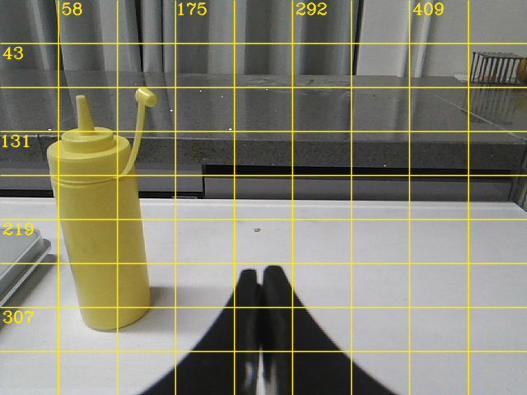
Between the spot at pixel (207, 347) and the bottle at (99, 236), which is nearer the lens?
spot at pixel (207, 347)
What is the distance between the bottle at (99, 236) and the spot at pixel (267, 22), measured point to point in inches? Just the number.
38.9
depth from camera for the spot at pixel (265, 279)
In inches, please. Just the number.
4.2
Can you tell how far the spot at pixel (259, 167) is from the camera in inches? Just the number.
24.5
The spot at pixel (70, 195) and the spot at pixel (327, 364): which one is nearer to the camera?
spot at pixel (327, 364)
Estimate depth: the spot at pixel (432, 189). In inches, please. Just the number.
24.2
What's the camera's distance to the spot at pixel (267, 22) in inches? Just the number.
45.5
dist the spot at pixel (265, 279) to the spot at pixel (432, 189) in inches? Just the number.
22.5
